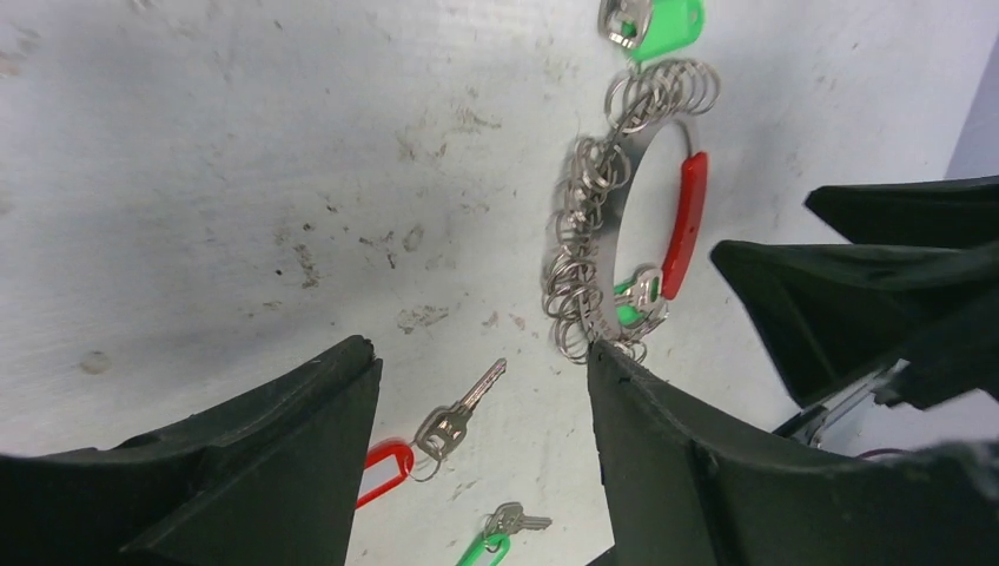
Input: Express the red key tag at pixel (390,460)'s location in a fingertip-centered frame whose axes match the camera (x right, y down, z forward). Units: cm.
Output: (-3.9, 5.3, 6.0)
Input: Measured from the gripper fingertips, where does the bare silver key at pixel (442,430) sit? Use cm and the camera axes x right, y down, z forward, and give x, y, z.
Output: (-1.9, 4.5, 7.4)
